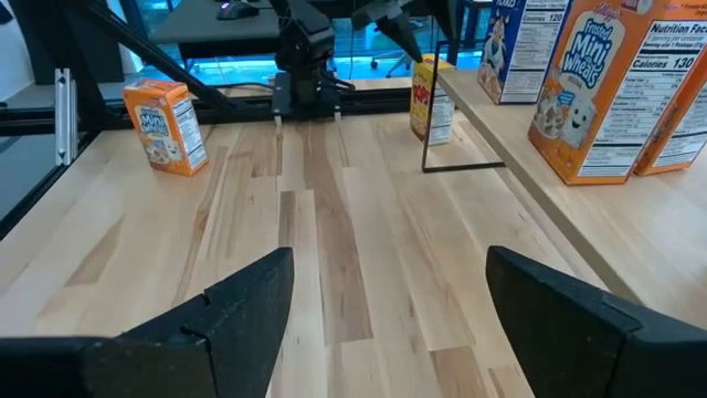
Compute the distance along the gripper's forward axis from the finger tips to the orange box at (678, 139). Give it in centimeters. 14.2 cm
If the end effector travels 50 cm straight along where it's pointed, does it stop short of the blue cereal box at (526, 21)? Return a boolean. False
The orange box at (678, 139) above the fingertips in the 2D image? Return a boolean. True
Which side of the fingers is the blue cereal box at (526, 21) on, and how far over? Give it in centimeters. 13.1 cm to the right
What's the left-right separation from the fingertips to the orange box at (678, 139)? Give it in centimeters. 20.3 cm to the right
